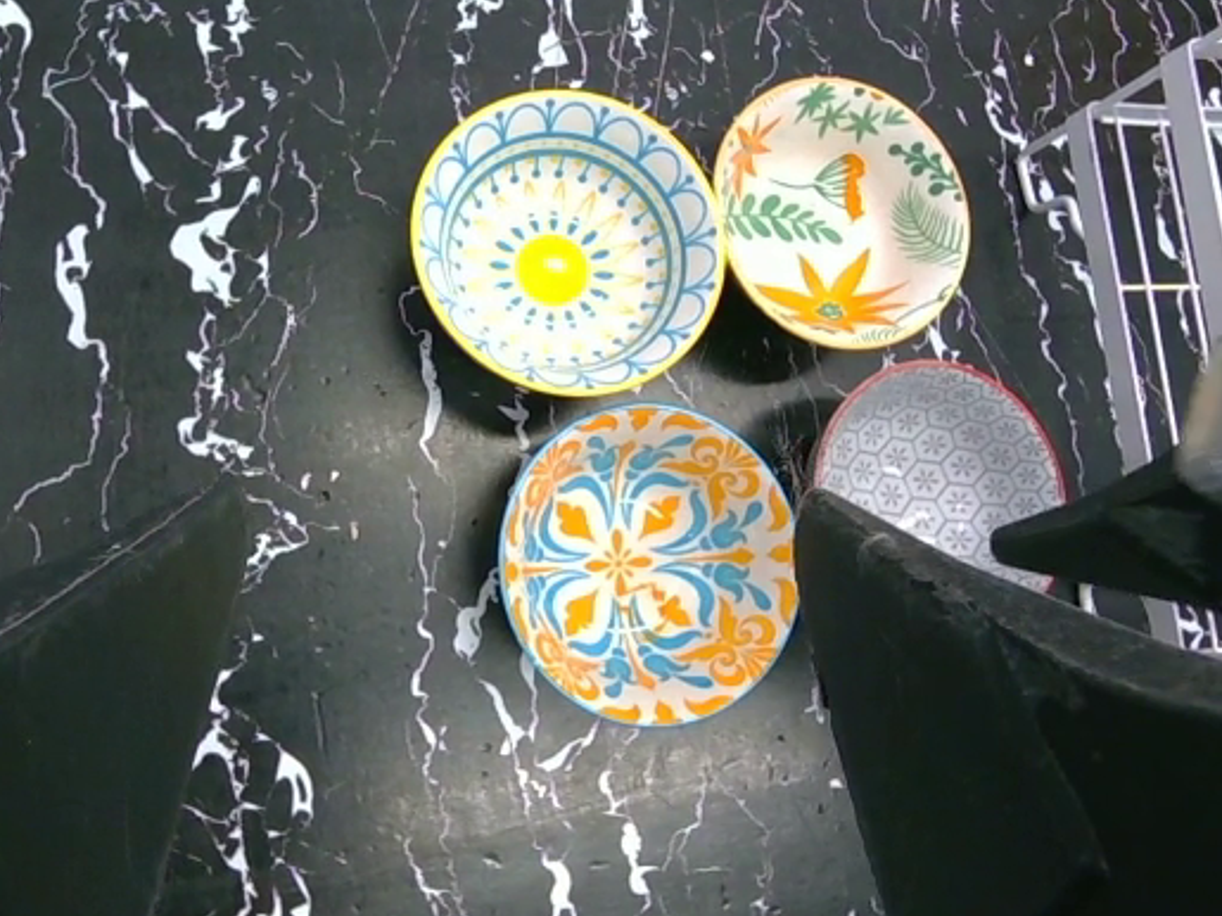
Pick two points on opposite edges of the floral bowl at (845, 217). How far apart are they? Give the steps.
Real span: about 12.1 cm
Opposite edges: (818, 76), (871, 346)
Span in pixels = sqrt((871 - 818)^2 + (346 - 76)^2) = 275 px
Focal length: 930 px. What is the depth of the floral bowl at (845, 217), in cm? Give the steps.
Depth = focal length * real span / span in pixels = 930 * 12.1 / 275 = 40.9 cm
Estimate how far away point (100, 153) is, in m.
0.391
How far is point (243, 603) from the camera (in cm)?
37.0
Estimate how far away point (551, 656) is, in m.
0.347
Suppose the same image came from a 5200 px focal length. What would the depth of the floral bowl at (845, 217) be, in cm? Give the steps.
Depth = focal length * real span / span in pixels = 5200 * 12.1 / 275 = 228.8 cm
